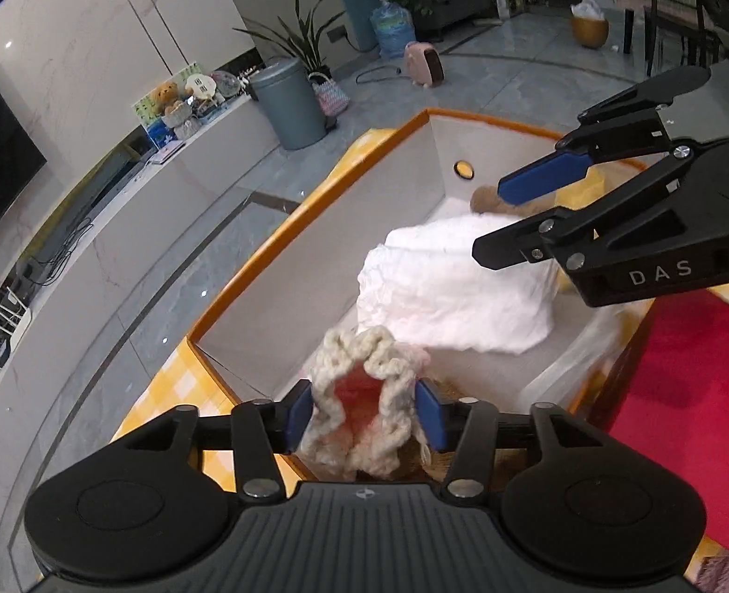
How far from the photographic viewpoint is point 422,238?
0.21 meters

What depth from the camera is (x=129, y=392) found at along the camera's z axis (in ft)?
3.12

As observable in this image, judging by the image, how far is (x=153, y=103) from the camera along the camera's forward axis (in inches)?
45.81

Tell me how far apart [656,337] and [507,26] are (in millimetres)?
3053

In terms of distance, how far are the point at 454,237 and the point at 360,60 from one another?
2308 millimetres

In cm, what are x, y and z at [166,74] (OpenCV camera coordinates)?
(-91.1, -103.1, 116.7)

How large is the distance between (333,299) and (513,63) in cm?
194.1

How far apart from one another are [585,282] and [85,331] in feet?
5.40

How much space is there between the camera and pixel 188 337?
0.20 meters

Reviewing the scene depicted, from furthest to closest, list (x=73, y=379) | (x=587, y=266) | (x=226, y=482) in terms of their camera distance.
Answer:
(x=73, y=379)
(x=226, y=482)
(x=587, y=266)

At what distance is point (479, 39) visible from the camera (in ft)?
6.04

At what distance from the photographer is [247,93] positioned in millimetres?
1353

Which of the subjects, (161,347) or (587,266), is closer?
(587,266)

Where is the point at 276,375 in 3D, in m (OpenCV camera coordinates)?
(-0.072, 0.064, 0.271)

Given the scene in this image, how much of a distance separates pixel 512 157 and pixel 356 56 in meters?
2.18

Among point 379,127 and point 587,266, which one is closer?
point 587,266

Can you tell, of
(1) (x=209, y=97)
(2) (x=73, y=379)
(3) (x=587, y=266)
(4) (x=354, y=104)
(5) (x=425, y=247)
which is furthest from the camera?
(4) (x=354, y=104)

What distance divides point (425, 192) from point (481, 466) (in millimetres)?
300

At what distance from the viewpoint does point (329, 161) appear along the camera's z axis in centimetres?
131.1

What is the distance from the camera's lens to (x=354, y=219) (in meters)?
0.27

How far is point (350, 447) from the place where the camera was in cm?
13.0

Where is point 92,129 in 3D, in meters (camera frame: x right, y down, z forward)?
(-1.175, -0.733, 1.018)

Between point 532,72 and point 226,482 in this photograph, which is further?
point 532,72
